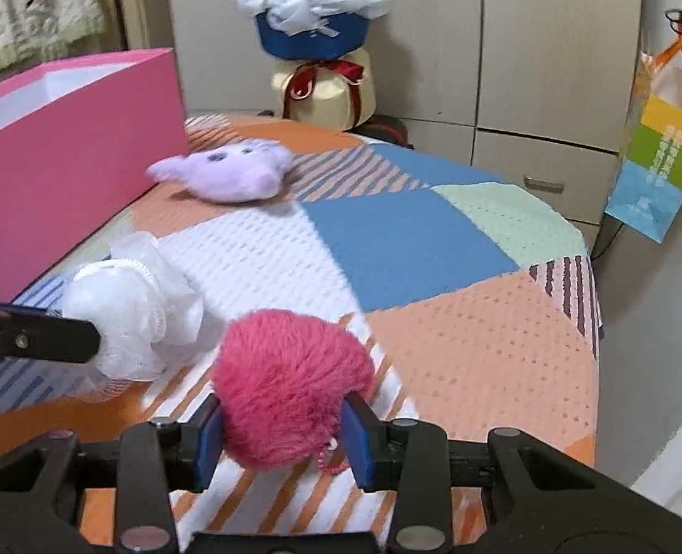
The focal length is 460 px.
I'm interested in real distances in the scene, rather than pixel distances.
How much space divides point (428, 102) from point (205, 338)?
2.908 feet

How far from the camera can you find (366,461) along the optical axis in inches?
3.90

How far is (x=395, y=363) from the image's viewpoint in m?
0.231

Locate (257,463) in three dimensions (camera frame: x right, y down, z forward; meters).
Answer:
(-0.025, 0.057, 0.134)

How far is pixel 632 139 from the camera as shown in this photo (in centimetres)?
53.5

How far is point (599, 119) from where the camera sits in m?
0.887

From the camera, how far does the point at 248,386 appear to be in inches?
5.36

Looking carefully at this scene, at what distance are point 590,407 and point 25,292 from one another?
1.170 ft

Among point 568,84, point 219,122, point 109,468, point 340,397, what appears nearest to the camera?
point 109,468

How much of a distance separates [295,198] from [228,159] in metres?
0.061

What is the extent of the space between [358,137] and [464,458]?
1.510ft

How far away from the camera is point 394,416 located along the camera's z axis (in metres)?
0.205

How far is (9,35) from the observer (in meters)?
0.800

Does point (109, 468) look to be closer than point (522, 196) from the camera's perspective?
Yes

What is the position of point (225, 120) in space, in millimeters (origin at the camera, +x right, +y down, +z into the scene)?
(-141, -199, 553)

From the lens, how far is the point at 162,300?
0.660 ft

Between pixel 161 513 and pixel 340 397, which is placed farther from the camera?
pixel 340 397

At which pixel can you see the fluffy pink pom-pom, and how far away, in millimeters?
(288,388), 136 millimeters
